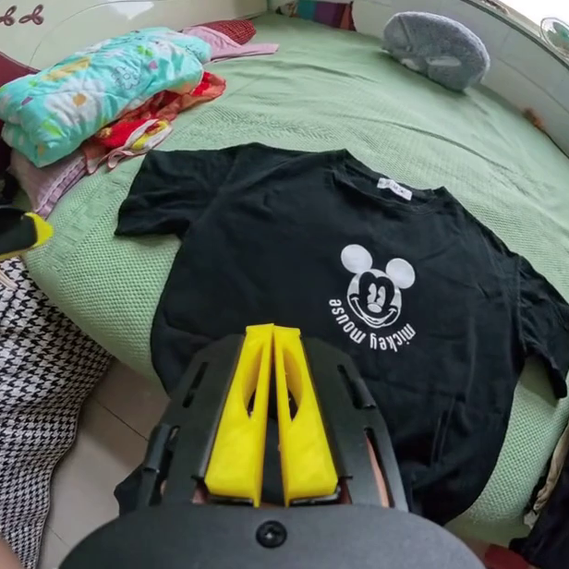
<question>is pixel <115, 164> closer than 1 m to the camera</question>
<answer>yes</answer>
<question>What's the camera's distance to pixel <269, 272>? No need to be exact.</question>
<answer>39 cm, roughly.</answer>
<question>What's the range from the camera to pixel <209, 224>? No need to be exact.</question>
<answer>The camera is 41 cm from pixel <209, 224>.</answer>
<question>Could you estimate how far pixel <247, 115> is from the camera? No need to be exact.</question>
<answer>It's 57 cm away.</answer>
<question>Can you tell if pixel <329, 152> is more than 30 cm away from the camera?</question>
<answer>yes</answer>
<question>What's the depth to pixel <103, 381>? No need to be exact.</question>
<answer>78 cm from the camera.</answer>
